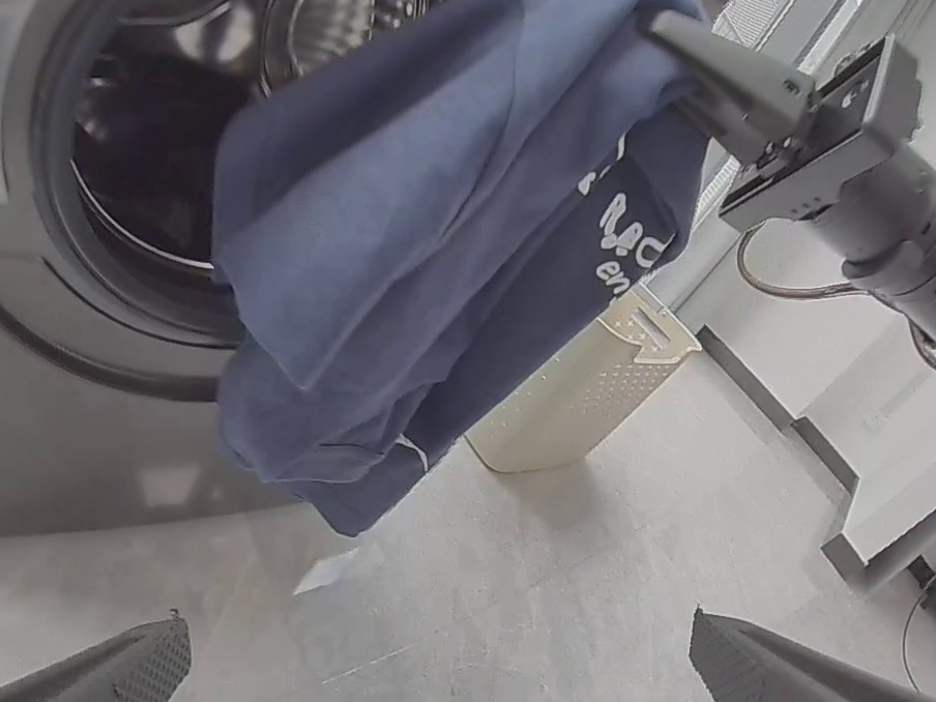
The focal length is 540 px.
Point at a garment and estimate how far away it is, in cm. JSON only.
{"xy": [432, 224], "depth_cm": 17.8}
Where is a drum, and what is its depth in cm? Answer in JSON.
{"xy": [201, 117], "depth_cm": 53.4}
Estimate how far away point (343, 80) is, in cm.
21.2
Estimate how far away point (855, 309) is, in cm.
196.8
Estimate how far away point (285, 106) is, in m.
0.218
